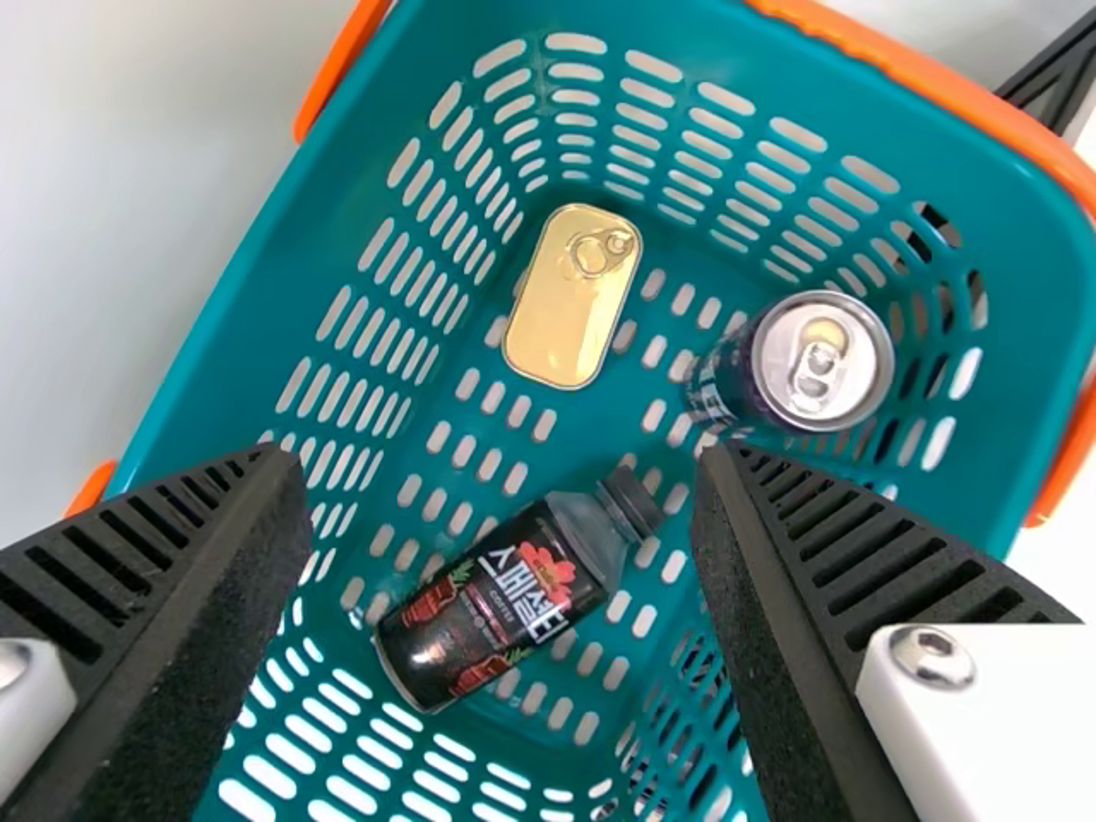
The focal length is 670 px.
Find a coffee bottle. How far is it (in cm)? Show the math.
Position in the image: (500, 600)
Edges: (389, 678), (647, 497)
Size in pixels = √((647 - 389)² + (678 - 497)²) = 315 px
True size ≈ 16.2 cm
Depth = focal length · true size / size in pixels = 670 · 16.2 / 315 = 34.5 cm
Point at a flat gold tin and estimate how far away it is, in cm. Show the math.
Position in the image: (574, 295)
Edges: (539, 381), (601, 210)
Size in pixels = √((601 - 539)² + (381 - 210)²) = 182 px
True size ≈ 10.0 cm
Depth = focal length · true size / size in pixels = 670 · 10.0 / 182 = 36.8 cm
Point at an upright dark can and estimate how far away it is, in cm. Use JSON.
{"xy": [819, 363], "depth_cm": 25.7}
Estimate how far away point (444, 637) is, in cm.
33.8
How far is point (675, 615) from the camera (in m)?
0.398
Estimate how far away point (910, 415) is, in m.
0.273
